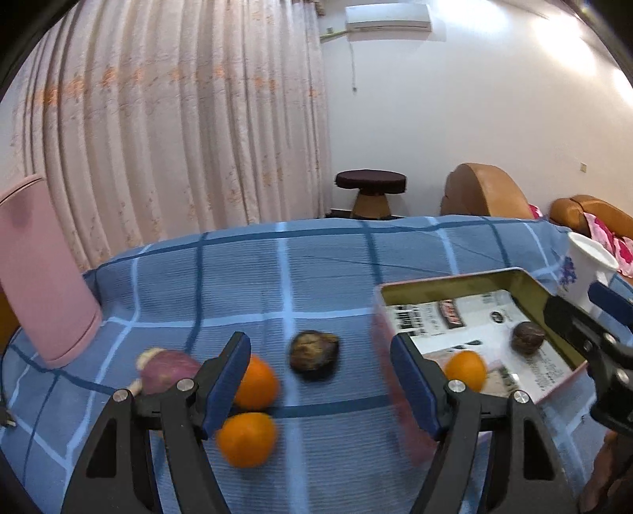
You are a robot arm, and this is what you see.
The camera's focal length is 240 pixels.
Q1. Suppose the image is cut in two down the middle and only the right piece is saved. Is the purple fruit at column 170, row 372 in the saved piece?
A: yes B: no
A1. B

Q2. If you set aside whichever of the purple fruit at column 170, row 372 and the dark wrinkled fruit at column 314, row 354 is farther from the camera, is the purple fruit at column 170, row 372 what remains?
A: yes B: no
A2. A

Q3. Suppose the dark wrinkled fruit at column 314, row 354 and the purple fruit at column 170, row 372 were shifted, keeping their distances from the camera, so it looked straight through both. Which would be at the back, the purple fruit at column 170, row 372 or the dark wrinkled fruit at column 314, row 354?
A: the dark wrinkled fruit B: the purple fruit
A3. A

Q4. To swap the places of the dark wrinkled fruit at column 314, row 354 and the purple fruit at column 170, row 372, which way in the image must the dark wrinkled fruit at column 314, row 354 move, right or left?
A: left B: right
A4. A

